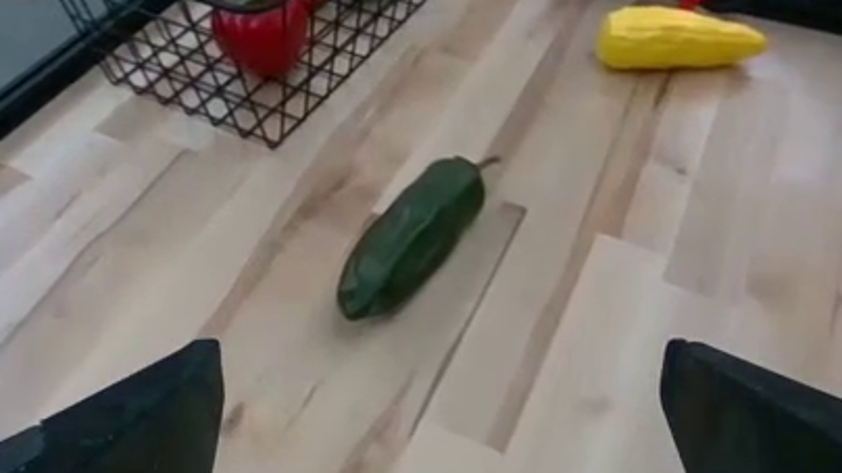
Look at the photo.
The distance from the gripper fingertips to the dark green cucumber is what?
1) 47.4in
2) 101.4in
3) 10.4in
4) 22.1in
3)

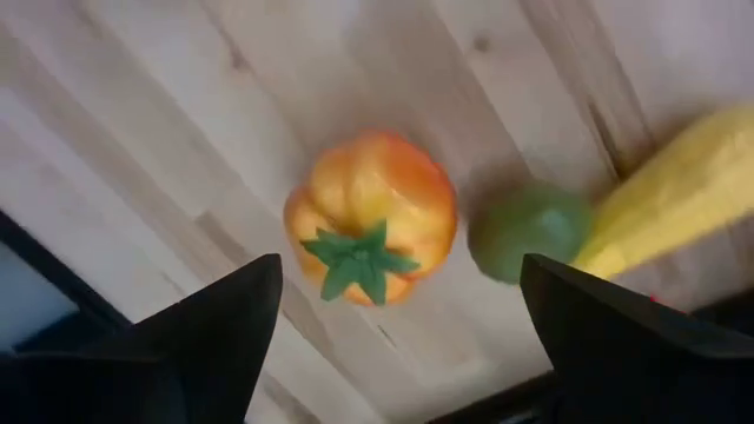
The distance from the gripper fingertips to the pumpkin is what?
1) 1.9in
2) 3.2in
3) 1.2in
1)

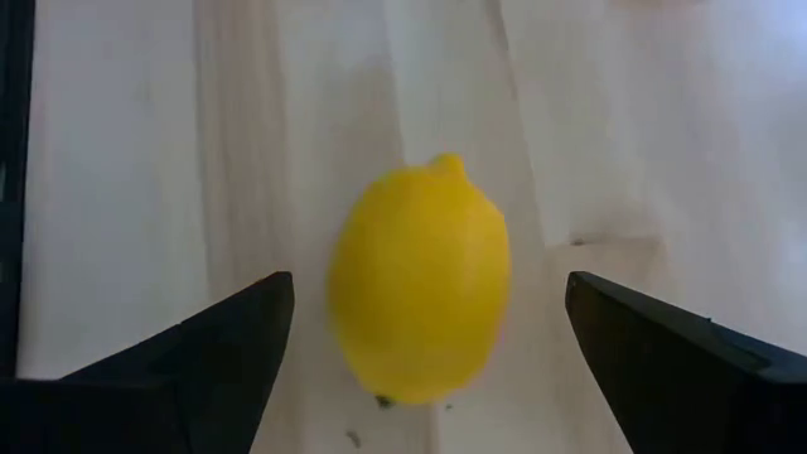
The distance from the gripper fingertips to the lemon is what?
1) 0.6in
2) 2.2in
3) 1.1in
4) 4.3in
1)

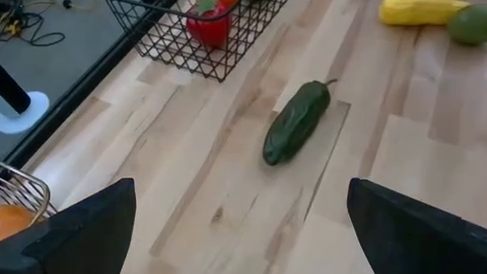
The distance from the gripper fingertips to the cucumber is what?
1) 3.3in
2) 6.0in
3) 10.7in
4) 19.1in
3)

